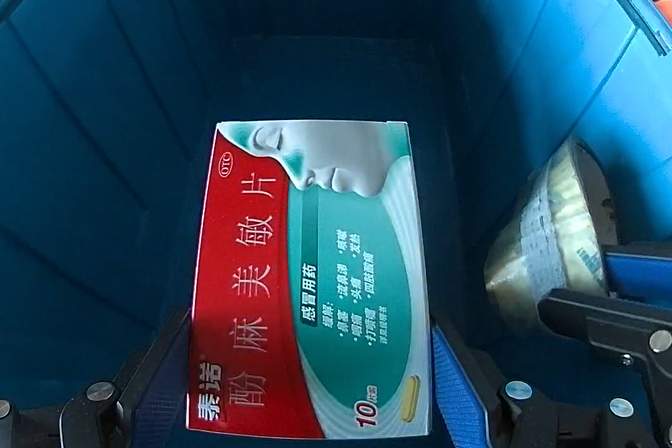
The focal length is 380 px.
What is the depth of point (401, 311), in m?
0.103
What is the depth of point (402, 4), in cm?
47.2
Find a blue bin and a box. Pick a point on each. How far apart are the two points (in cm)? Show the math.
Blue bin: pixel (30, 240), depth ≈ 19.7 cm
Box: pixel (312, 341), depth ≈ 9.9 cm
Difference across the image ≈ 18.2 cm
Depth difference = 19.7 - 9.9 = 9.8 cm
Distance = sqrt(difference across the image^2 + depth difference^2) = sqrt(18.2^2 + 9.8^2) = 20.7 cm
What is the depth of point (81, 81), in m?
0.237
